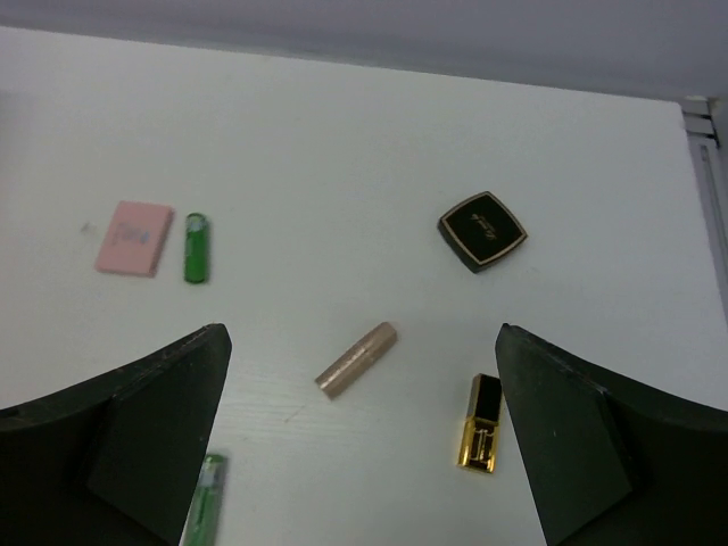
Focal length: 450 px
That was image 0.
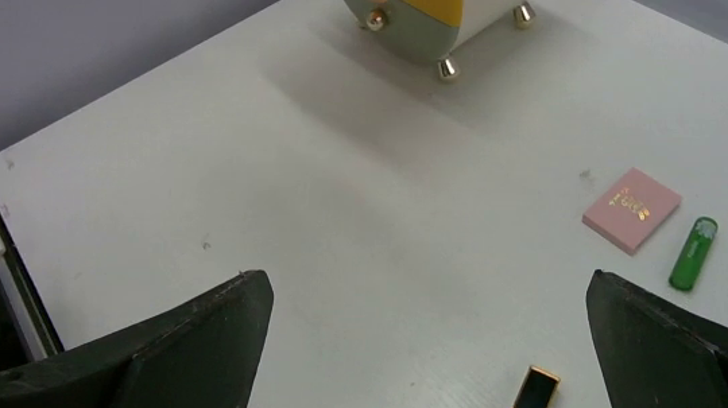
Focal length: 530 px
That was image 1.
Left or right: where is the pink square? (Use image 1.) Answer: right
